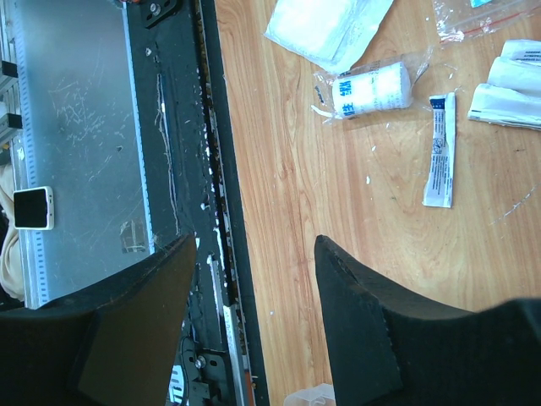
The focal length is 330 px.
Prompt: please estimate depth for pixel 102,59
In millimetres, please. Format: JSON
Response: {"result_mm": 494}

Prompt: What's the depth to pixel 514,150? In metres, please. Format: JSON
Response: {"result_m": 0.219}

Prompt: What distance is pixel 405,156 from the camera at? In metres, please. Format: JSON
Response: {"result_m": 0.258}

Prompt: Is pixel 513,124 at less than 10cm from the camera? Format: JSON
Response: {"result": false}

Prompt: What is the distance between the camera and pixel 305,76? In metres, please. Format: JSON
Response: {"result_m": 0.305}

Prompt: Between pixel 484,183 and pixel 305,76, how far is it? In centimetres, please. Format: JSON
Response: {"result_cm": 17.4}

